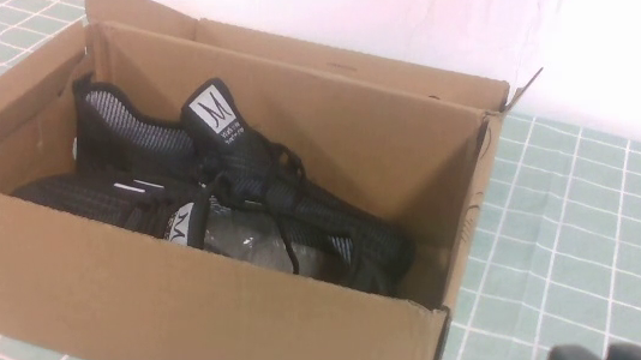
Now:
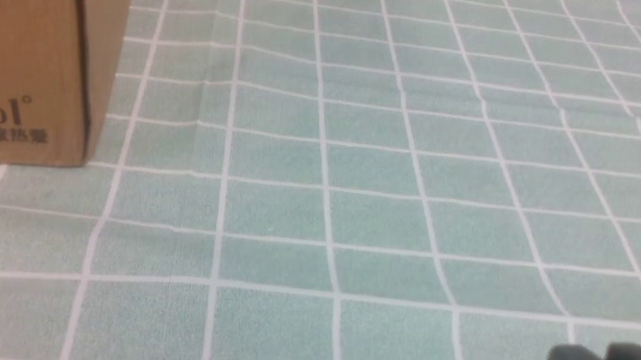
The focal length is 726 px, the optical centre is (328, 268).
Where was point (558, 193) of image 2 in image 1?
out of view
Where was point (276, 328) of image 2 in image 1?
out of view
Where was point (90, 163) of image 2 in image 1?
out of view
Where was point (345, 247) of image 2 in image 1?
out of view
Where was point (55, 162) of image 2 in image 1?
out of view
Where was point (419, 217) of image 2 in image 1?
out of view
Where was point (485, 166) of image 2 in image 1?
out of view
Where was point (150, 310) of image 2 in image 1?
out of view
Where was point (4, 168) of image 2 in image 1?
out of view
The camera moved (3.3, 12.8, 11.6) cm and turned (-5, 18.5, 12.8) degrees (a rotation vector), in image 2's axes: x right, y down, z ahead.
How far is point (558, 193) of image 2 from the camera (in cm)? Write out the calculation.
Match in image 1: out of view, so can't triangulate
Depth ≈ 41.1 cm
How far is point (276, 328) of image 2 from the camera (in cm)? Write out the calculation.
Match in image 1: out of view, so can't triangulate
Depth ≈ 30.1 cm
